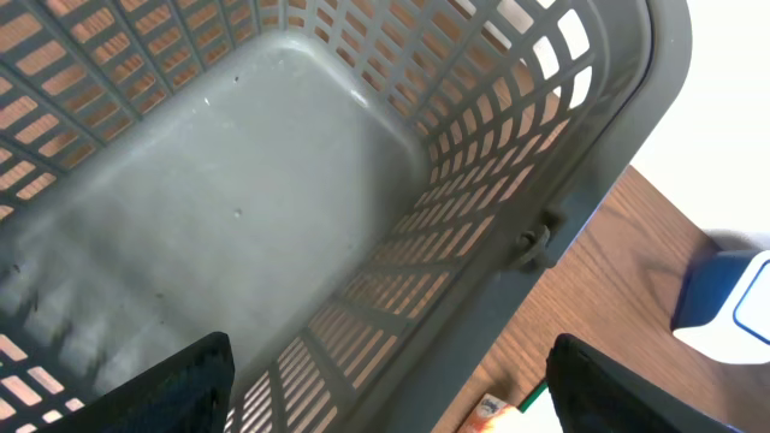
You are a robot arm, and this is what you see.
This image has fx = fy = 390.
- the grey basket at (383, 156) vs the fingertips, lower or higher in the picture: Higher.
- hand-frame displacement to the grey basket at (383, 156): Left: 0.5 centimetres; down: 5.1 centimetres; forward: 32.3 centimetres.
